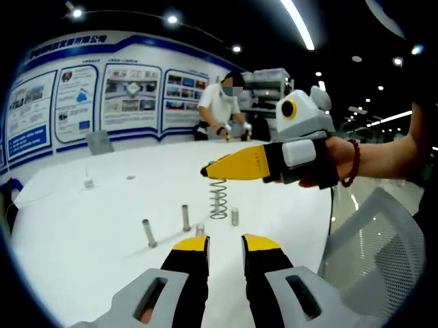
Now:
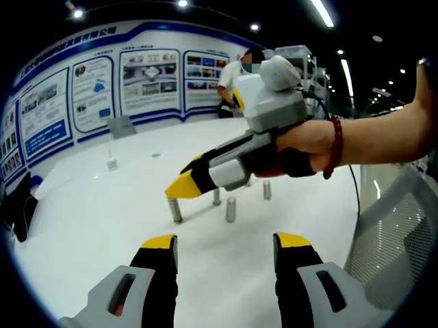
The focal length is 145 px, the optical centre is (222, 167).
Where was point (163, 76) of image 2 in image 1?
[143, 93]
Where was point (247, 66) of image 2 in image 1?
[227, 89]
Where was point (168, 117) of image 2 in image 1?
[144, 136]
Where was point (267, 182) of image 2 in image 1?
[236, 211]
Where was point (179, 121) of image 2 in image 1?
[155, 140]
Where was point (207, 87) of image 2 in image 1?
[185, 108]
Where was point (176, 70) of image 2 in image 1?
[156, 89]
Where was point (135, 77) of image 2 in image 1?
[117, 92]
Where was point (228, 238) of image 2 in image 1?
hidden
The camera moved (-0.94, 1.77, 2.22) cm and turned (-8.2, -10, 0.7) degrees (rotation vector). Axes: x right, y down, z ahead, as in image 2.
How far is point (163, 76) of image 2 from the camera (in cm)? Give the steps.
Match in image 1: (143, 93)
Lens distortion: too large to triangulate
Depth ≈ 174.8 cm
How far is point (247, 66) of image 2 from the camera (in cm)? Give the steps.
Match in image 1: (227, 89)
Lens distortion: too large to triangulate
Depth ≈ 127.4 cm
